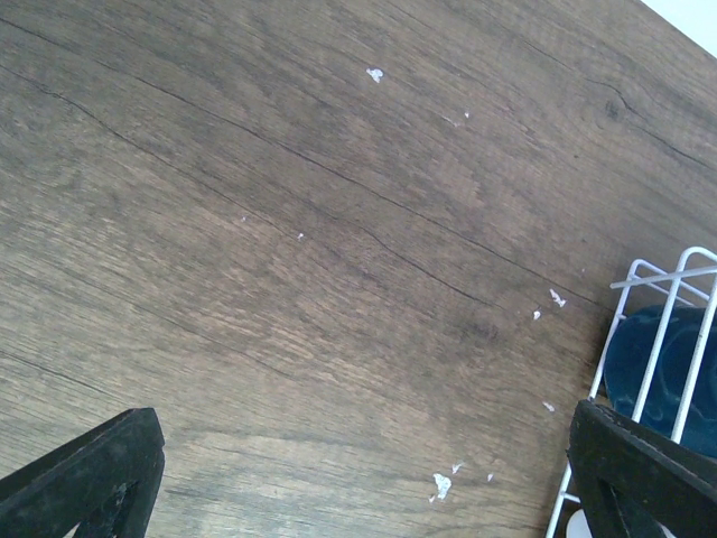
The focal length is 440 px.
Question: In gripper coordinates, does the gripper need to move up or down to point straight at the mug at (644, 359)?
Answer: down

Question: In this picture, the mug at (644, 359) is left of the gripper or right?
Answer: right

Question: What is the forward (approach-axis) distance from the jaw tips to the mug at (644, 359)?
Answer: ~5.6 inches

